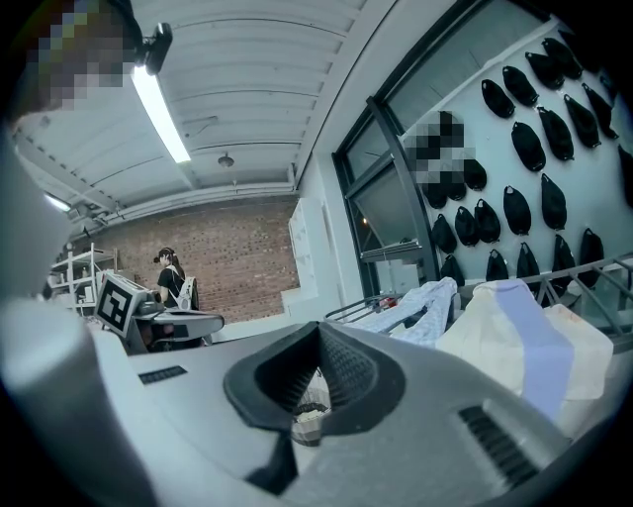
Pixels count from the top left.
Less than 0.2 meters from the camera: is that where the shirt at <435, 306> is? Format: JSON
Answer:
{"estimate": false}
